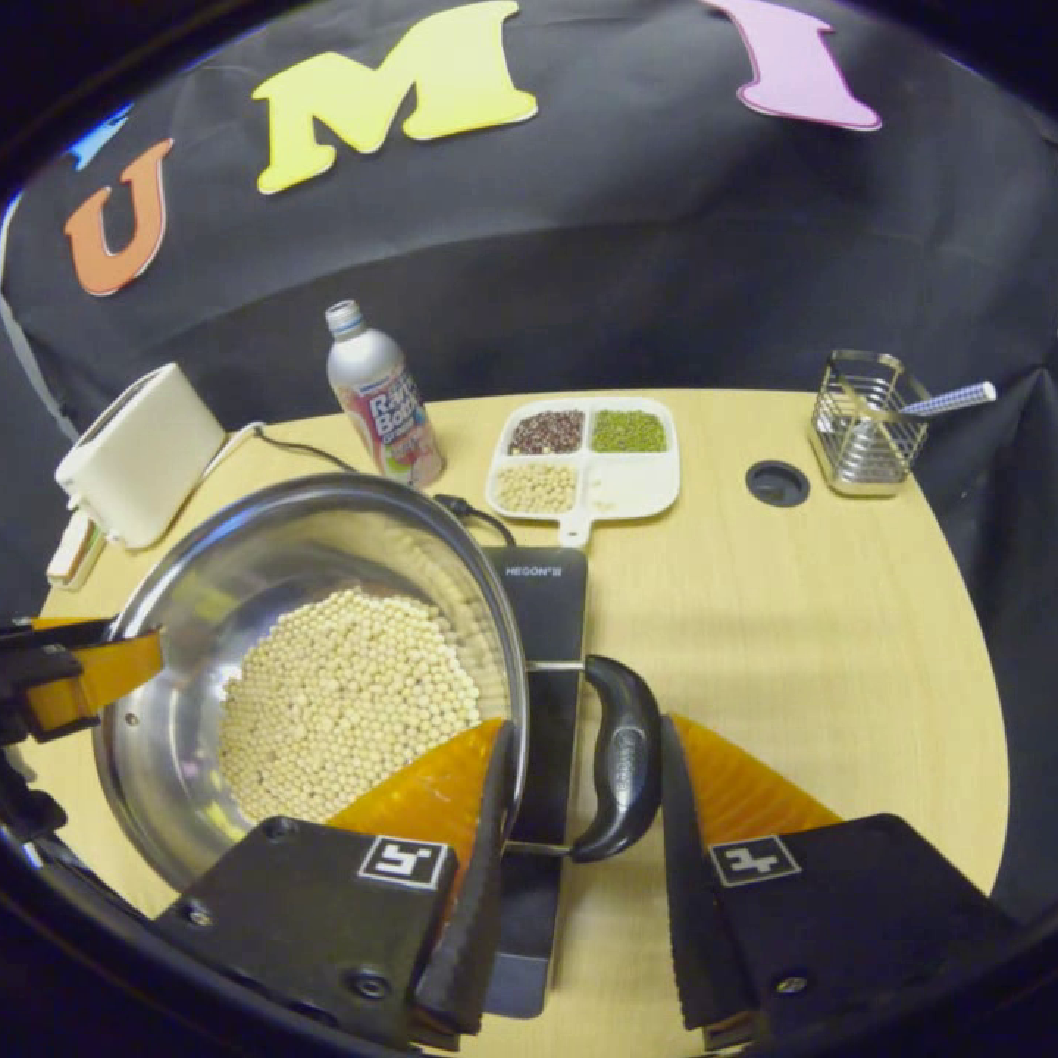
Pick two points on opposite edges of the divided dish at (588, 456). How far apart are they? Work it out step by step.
Real span ≈ 16.1 cm
Edges: (490, 471), (681, 471)
Span in pixels = 681 − 490 = 191 px
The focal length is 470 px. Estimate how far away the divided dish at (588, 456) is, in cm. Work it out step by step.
Depth = focal length × real span / span in pixels = 470 × 16.1 / 191 = 39.6 cm
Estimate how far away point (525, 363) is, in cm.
57.1
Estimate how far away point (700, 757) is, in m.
0.110
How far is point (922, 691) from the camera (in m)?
0.227
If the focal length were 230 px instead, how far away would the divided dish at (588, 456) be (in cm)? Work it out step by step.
Depth = focal length × real span / span in pixels = 230 × 16.1 / 191 = 19.4 cm
